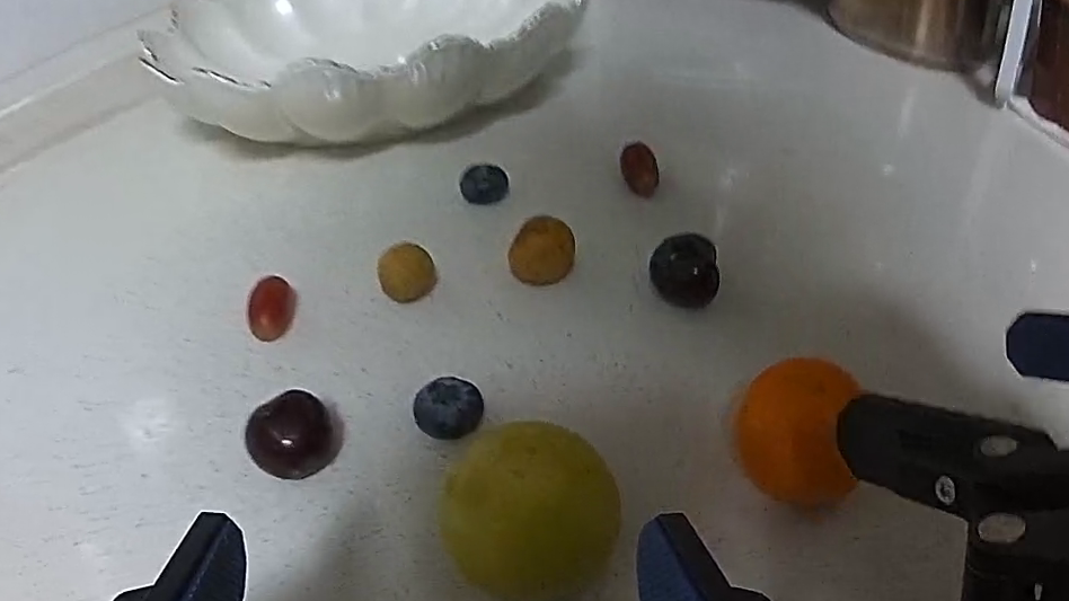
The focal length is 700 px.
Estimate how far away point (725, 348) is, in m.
0.241
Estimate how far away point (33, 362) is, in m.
0.281
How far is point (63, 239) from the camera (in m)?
0.354
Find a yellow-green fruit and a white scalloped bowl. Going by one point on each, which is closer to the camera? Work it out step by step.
Yellow-green fruit: at (532, 505), depth ≈ 16.2 cm
White scalloped bowl: at (438, 63), depth ≈ 30.4 cm
Compare the depths: 16.2 < 30.4
Closer to the camera: yellow-green fruit
